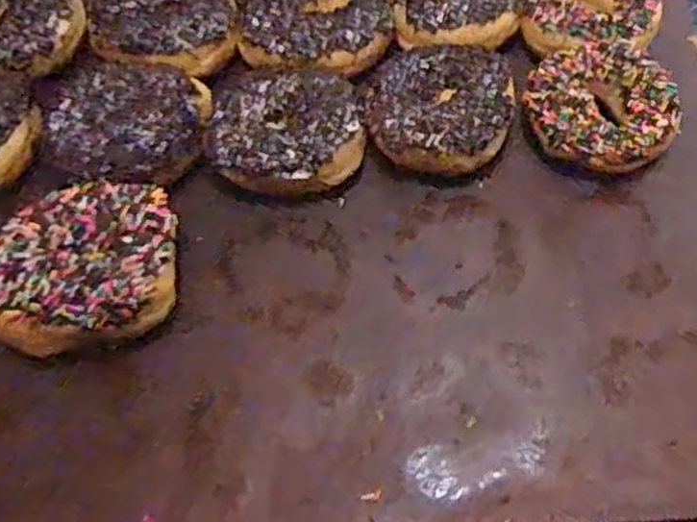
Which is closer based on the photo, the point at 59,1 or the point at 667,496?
the point at 667,496

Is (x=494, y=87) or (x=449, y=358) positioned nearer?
(x=449, y=358)

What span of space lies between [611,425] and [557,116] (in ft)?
0.595

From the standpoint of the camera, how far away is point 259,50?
0.487 meters

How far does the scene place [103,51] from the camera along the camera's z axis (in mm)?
490

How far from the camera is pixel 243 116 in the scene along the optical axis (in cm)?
45.5

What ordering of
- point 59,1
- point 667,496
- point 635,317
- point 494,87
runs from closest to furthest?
point 667,496, point 635,317, point 494,87, point 59,1

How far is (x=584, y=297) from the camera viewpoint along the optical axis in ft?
1.323

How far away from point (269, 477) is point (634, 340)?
0.197 m

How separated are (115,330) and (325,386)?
0.353ft

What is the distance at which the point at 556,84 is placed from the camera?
44.4cm

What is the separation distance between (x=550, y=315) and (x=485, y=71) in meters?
0.155

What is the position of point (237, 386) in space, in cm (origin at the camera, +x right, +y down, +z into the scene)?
(-5.4, 6.3, 41.3)

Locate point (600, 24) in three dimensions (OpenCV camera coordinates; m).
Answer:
(0.168, -0.158, 0.463)

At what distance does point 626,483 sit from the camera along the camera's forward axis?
352 mm

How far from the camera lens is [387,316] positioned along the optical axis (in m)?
0.412

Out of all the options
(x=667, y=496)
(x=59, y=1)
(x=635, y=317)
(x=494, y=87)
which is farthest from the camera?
(x=59, y=1)

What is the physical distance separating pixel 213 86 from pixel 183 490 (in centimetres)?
24.9

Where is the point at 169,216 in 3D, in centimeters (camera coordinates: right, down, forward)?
(-9.5, -2.6, 43.4)

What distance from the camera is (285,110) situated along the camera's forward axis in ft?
1.491

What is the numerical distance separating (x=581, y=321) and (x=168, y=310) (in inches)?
8.64

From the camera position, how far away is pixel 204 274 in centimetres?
43.6

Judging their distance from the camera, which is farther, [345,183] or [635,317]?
[345,183]
